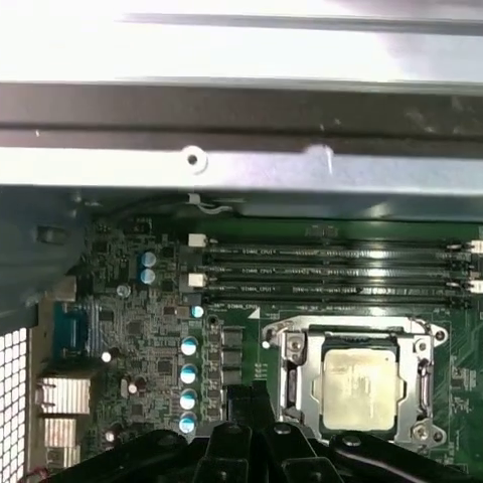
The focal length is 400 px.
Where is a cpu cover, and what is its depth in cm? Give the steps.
Location: (346, 328)
Edges: (278, 380), (433, 383)
Size in pixels = sqrt((433 - 278)^2 + (383 - 380)^2) = 155 px
Physical size ≈ 8.4 cm
Distance = focal length * physical size / size in pixels = 400 * 8.4 / 155 = 21.7 cm
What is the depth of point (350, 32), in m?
0.249
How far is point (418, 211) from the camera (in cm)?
19.6
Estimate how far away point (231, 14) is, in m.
0.247
